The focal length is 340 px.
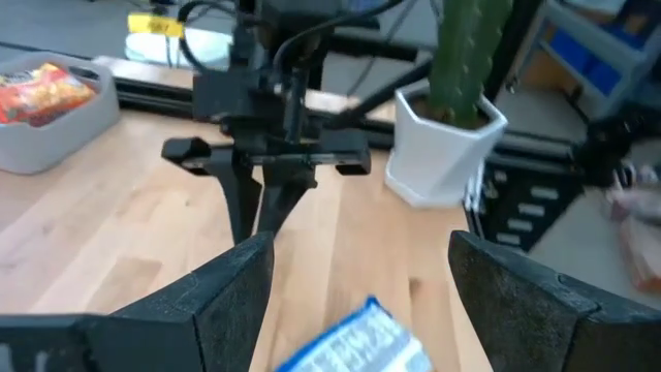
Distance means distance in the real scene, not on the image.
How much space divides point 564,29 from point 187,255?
3.060 meters

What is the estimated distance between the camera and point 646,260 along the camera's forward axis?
150.5 centimetres

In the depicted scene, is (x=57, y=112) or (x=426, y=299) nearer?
(x=426, y=299)

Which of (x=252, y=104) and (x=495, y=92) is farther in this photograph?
(x=495, y=92)

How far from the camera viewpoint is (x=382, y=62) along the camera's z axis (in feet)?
2.854

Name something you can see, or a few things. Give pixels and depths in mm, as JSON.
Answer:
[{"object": "blue-white packet", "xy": [351, 339], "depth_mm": 309}]

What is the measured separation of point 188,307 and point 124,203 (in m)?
0.442

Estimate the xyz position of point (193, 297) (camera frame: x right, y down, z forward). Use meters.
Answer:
(-0.026, 0.020, 0.063)

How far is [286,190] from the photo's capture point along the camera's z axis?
280 mm

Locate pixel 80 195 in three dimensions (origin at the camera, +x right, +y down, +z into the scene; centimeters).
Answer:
(-32.7, 0.9, 42.8)

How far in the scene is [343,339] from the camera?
0.309 m

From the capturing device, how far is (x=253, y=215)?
293 mm

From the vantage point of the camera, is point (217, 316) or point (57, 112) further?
point (57, 112)

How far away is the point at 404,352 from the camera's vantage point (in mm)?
301

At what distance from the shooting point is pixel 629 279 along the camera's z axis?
1.545 meters

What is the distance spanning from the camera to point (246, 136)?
27.3cm

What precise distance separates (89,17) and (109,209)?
3566 mm

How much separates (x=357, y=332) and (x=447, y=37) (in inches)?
13.20
